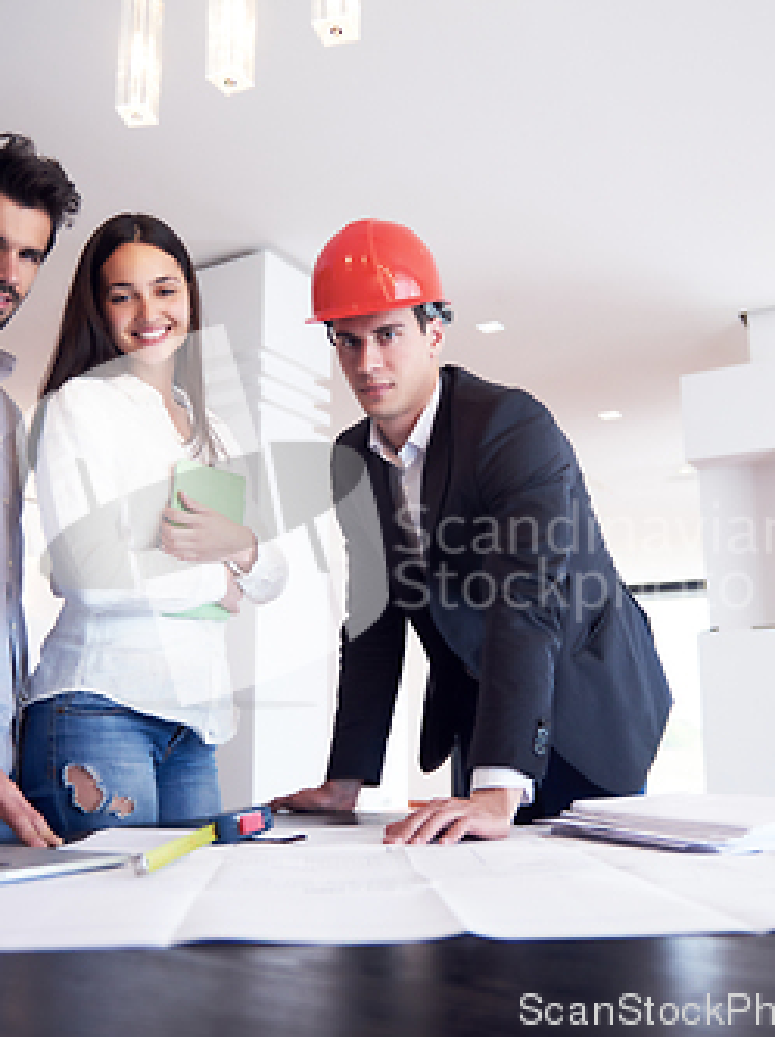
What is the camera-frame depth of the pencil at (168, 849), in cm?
71.5
